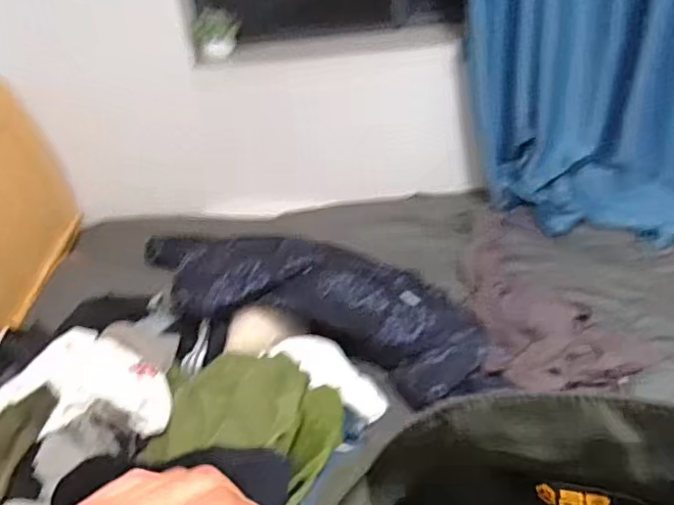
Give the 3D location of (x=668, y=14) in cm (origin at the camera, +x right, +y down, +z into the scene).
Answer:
(86.8, -62.3, 160.6)

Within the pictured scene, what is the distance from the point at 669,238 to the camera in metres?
1.70

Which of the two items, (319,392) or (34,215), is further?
(34,215)

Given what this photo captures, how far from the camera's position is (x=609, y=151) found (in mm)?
1848

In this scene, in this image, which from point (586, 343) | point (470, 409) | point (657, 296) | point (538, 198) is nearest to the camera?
point (470, 409)

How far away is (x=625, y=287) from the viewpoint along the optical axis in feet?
5.12

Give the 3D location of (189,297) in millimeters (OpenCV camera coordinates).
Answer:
(-340, 105, 1370)

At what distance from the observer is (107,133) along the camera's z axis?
2.04 m

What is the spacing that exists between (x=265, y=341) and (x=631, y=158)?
1243 millimetres

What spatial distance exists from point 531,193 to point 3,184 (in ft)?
4.91

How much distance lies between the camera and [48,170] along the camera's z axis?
1727 millimetres

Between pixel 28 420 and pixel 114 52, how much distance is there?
132.5 cm

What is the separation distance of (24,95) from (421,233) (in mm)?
1305

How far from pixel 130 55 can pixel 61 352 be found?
1.15 m

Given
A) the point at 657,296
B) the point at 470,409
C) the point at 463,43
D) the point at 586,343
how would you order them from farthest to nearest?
1. the point at 463,43
2. the point at 657,296
3. the point at 586,343
4. the point at 470,409

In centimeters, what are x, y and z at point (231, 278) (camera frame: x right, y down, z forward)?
(-23.5, 5.8, 132.5)

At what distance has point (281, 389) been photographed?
1125 millimetres

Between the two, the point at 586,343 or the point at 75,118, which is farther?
the point at 75,118

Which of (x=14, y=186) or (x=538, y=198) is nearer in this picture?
(x=14, y=186)

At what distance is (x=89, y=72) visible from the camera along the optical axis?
6.334 ft

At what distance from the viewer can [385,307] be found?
4.448 feet

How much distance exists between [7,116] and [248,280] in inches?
32.87

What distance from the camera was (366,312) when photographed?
133.8cm
